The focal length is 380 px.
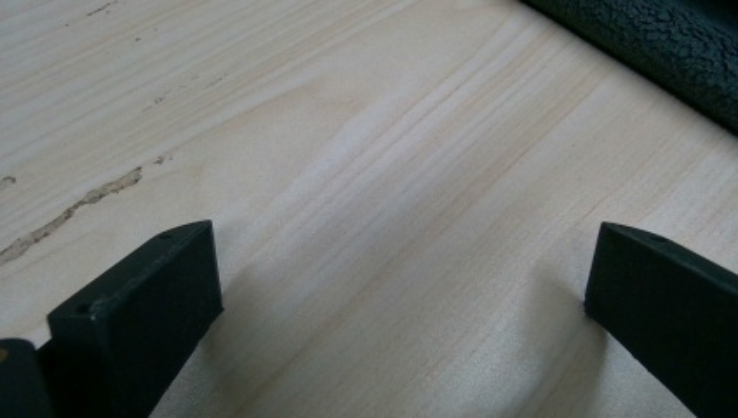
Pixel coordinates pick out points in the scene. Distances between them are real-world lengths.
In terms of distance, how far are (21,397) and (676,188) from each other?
0.501 feet

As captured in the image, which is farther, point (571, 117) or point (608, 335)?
point (571, 117)

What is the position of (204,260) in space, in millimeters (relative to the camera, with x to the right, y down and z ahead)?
(-34, 11, 79)

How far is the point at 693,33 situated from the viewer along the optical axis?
121 millimetres

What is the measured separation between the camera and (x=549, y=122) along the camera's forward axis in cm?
12.3

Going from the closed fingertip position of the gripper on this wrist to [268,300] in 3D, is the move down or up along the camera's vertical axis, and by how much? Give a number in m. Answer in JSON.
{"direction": "down", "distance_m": 0.017}

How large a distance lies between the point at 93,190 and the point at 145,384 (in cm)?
7.5

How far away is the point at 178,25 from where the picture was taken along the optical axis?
0.475ft

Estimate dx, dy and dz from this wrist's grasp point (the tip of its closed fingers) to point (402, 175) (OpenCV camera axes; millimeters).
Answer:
(0, -17, 1)

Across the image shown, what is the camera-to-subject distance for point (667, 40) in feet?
0.404

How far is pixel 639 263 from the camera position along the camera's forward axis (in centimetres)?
7.1

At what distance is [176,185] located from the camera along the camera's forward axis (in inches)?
4.42

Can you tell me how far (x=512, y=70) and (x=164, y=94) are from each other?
122mm

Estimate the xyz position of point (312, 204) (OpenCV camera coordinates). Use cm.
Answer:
(-1.6, -0.1, 10.9)

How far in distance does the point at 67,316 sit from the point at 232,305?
0.149ft

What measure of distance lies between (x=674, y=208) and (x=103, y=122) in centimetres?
17.9

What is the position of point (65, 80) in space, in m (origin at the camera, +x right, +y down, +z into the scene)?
(-0.106, -0.045, 0.132)

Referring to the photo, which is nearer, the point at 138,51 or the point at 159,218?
the point at 159,218

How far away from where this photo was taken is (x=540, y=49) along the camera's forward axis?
13.9 centimetres

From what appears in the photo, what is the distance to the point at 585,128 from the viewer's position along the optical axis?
12.2cm

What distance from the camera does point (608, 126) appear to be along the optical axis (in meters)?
0.122

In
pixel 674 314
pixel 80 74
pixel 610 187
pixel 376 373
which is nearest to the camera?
pixel 674 314

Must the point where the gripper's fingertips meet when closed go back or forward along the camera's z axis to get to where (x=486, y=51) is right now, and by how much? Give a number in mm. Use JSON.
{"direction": "forward", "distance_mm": 25}

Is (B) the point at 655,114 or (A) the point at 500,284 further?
(B) the point at 655,114

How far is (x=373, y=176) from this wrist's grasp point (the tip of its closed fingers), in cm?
1.8

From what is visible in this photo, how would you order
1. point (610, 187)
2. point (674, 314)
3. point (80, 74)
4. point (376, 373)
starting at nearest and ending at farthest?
point (674, 314) < point (376, 373) < point (610, 187) < point (80, 74)

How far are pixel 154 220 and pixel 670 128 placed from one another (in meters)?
0.163
